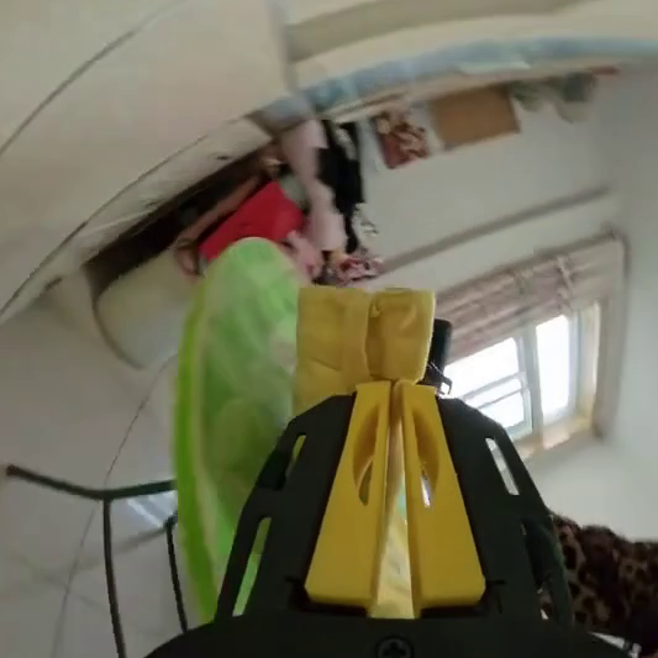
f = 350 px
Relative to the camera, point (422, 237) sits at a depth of 2.4 m.
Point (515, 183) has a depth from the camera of 2.2 m.
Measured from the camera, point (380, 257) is 2.4 m away.
